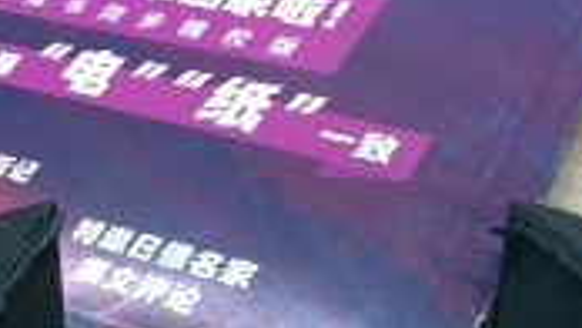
Operator: Need depth of the magazine located at 175,55 from the camera.
1) 139 mm 2) 89 mm
Robot: 1)
Operator: depth of pixel 78,269
1) 1067 mm 2) 505 mm 3) 113 mm 4) 239 mm
Robot: 3)
Operator: Could you check if pixel 41,88 is closer to the camera than 100 mm?
1) Yes 2) No
Robot: 2)
Operator: i need the depth for pixel 576,98
1) 71 mm 2) 123 mm 3) 24 mm 4) 41 mm
Robot: 2)
